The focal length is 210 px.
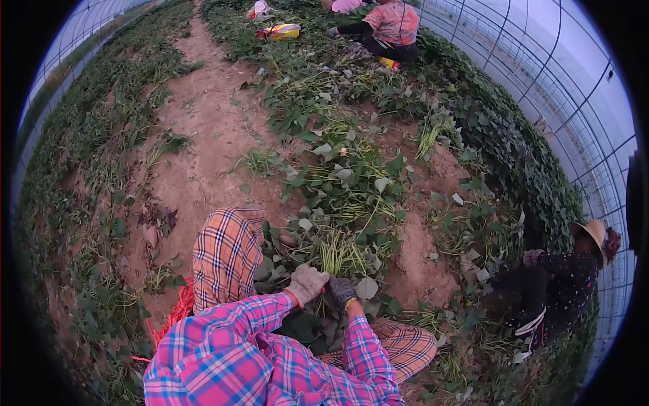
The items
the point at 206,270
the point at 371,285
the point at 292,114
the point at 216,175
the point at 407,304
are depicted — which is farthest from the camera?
the point at 292,114

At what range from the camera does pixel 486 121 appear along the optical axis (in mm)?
1088

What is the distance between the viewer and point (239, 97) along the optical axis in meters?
1.243

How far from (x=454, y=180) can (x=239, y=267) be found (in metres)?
1.097

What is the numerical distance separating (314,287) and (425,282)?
516mm

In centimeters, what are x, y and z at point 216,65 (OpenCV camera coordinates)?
(-99.9, -123.9, 136.0)

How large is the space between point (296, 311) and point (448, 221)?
2.120ft

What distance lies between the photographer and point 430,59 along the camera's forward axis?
2.087 m

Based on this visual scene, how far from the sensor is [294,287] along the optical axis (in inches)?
20.43

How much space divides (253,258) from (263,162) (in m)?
0.594

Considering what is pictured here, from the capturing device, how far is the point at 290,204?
95.3cm

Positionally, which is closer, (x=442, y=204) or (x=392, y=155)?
(x=442, y=204)

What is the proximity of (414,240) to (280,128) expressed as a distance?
0.858 meters

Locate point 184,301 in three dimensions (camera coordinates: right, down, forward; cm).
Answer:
(-40.1, 27.6, 43.2)

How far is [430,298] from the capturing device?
73.3 cm

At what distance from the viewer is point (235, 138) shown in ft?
3.317

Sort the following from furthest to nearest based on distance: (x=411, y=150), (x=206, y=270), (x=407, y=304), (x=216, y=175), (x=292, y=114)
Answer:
(x=411, y=150), (x=292, y=114), (x=216, y=175), (x=407, y=304), (x=206, y=270)

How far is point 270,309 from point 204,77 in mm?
1790

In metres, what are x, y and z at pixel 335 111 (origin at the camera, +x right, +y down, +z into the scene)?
(0.045, -0.496, 1.046)

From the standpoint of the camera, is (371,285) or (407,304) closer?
(371,285)

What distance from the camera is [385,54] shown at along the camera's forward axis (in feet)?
4.197

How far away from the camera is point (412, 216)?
842 millimetres
